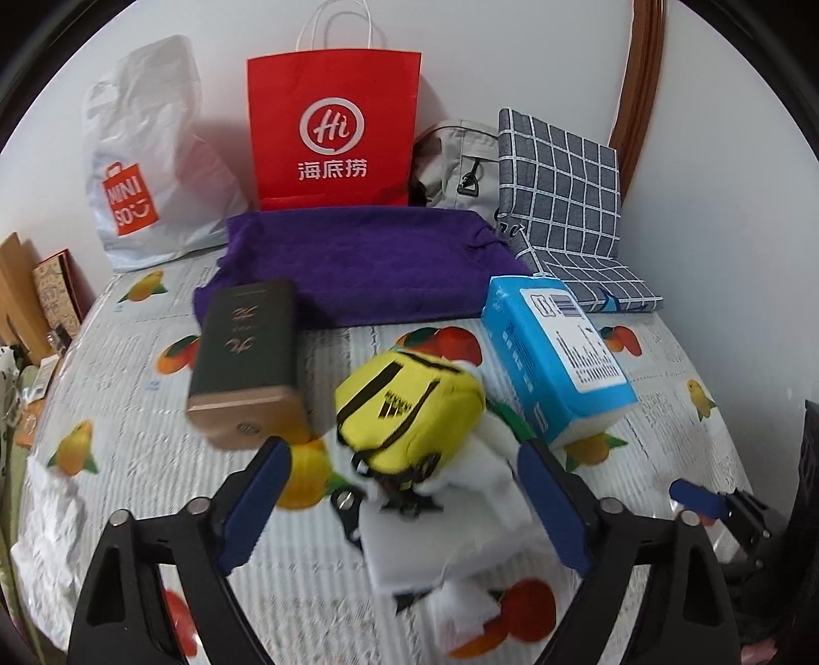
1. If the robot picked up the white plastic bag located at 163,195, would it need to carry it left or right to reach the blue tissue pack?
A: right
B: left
A
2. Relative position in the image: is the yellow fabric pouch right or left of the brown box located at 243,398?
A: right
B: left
A
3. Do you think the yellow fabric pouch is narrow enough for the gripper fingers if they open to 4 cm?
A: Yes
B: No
B
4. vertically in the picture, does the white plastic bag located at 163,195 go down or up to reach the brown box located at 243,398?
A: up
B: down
B
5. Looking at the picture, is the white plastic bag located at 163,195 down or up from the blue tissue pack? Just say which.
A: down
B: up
B
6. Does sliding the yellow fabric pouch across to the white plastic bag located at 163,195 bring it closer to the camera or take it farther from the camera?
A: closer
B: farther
B
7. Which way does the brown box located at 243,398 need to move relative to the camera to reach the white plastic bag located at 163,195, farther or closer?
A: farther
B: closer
A
